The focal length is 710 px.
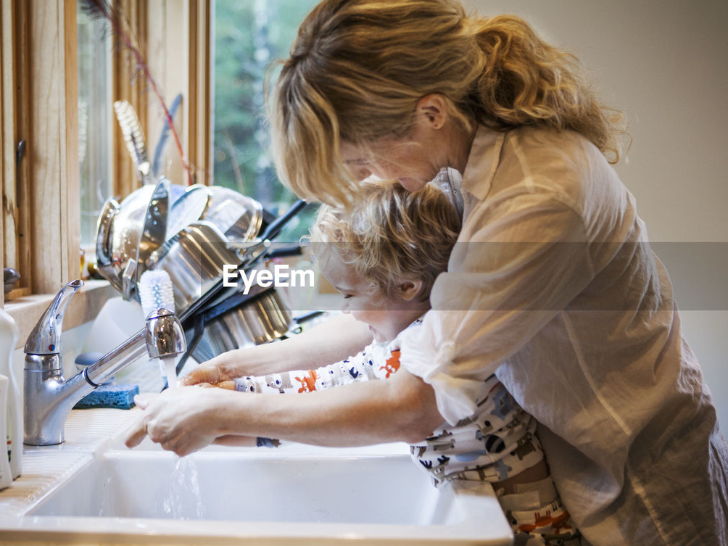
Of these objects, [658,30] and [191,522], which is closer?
[191,522]

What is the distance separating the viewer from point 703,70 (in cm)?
185

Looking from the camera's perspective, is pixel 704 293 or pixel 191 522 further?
pixel 704 293

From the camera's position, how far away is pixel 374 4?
775 mm

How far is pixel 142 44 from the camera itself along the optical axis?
222 cm

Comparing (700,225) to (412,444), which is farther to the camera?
(700,225)

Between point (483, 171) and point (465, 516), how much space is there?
0.39 m

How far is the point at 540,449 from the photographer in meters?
0.95

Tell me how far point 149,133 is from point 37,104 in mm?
949

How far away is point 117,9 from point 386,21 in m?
1.57

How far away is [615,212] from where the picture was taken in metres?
0.80

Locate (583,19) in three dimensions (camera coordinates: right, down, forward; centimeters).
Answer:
(57, -66, 187)

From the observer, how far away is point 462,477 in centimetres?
93

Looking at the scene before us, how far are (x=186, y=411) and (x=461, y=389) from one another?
34cm

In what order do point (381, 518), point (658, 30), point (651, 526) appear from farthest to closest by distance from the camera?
1. point (658, 30)
2. point (381, 518)
3. point (651, 526)

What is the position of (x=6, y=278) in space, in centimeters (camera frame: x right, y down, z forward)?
(-60, 1, 118)

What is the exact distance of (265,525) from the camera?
747 millimetres

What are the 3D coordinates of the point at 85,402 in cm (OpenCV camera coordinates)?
(-50, 23, 127)

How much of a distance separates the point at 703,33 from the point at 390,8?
4.54 feet

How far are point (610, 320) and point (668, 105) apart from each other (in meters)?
1.25

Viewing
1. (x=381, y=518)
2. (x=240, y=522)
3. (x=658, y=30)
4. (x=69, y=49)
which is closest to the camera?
(x=240, y=522)

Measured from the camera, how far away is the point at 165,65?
2312 millimetres

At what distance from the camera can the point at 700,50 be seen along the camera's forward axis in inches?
72.5
